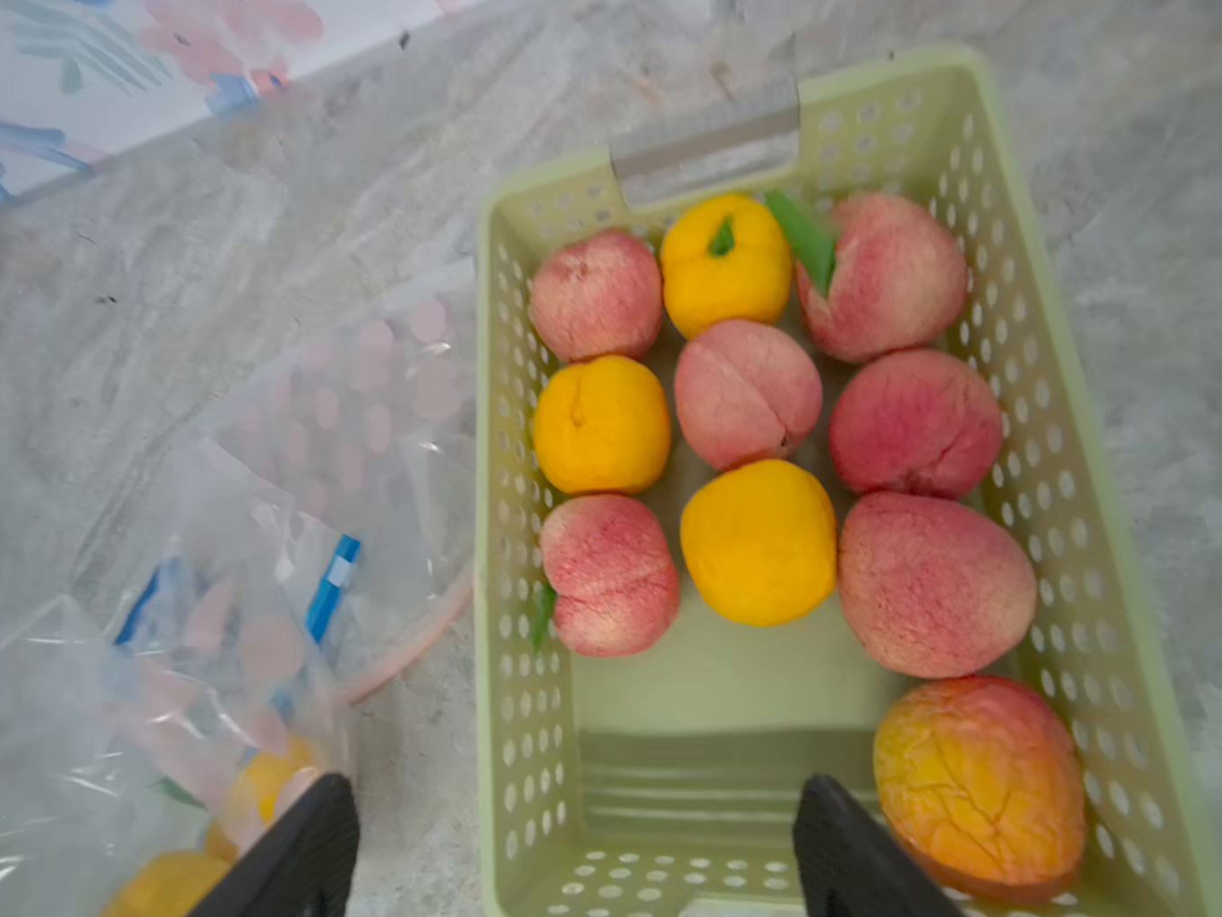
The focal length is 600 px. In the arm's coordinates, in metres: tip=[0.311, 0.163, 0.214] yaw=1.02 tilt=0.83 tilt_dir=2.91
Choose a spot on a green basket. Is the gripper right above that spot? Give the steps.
Green basket: pixel (650, 759)
Spot straight below the gripper: (727, 722)
Gap right in the image: about -0.037 m
Gap up in the image: about -0.017 m
Image right, in the arm's axes = (cos(yaw), sin(yaw)) = (cos(1.02), sin(1.02)) = (0.523, 0.852)
Image up, in the arm's axes = (-sin(yaw), cos(yaw)) = (-0.852, 0.523)
Move = gap right * image right + gap up * image up = -0.037 * (0.523, 0.852) + (-0.017) * (-0.852, 0.523) = (-0.005, -0.040) m
Target = tip + move = (0.311, 0.163) + (-0.005, -0.040) = (0.306, 0.123) m
Length of the move = sqrt((-0.005)^2 + (-0.040)^2) = 0.040 m
Lined up (within 0.02 m)? 0.040 >= 0.02, so no
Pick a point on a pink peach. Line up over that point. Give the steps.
Pink peach: pixel (746, 386)
Spot straight below the gripper: (727, 722)
Gap right in the image: about 0.023 m
Gap up in the image: about 0.128 m
Image right, in the arm's axes = (cos(yaw), sin(yaw)) = (cos(1.02), sin(1.02)) = (0.523, 0.852)
Image up, in the arm's axes = (-sin(yaw), cos(yaw)) = (-0.852, 0.523)
Move = gap right * image right + gap up * image up = 0.023 * (0.523, 0.852) + 0.128 * (-0.852, 0.523) = (-0.097, 0.087) m
Target = tip + move = (0.311, 0.163) + (-0.097, 0.087) = (0.214, 0.250) m
Length of the move = sqrt((-0.097)^2 + 0.087^2) = 0.130 m
Already lined up (within 0.02 m)? 0.130 >= 0.02, so no
